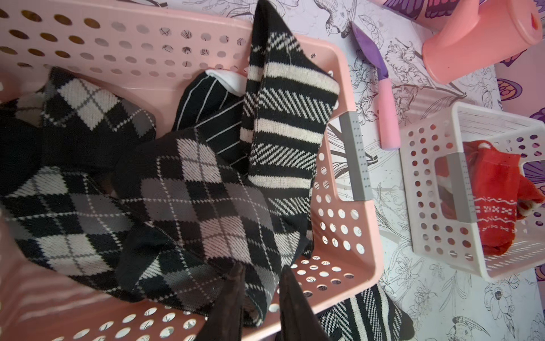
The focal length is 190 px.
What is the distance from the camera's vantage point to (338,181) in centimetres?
26.8

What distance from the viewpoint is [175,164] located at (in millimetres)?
150

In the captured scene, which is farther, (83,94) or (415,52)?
(415,52)

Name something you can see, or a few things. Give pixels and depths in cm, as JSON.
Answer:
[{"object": "pinstriped sock", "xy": [207, 109], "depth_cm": 20.1}, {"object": "black-and-grey argyle sock", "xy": [207, 201], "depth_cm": 15.1}, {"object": "striped sock", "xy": [283, 118], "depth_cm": 17.3}, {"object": "pink basket", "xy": [375, 232], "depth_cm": 16.9}]

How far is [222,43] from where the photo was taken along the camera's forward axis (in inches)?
6.41

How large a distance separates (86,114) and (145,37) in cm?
7.7

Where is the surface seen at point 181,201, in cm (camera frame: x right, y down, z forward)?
(-6.2, 2.4, 14.6)

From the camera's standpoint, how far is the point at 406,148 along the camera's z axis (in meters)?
0.309

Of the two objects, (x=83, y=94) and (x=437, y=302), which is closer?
(x=83, y=94)

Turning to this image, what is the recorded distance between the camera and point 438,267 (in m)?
0.317

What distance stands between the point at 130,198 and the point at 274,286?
121 millimetres

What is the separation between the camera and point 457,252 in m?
0.246

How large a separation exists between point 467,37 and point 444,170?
0.243m

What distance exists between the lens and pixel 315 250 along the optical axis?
0.741 ft

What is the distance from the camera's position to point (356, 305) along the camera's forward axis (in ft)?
0.772

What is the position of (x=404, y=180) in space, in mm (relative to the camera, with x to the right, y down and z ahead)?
(230, 20, 311)

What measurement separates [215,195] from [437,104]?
0.475 metres
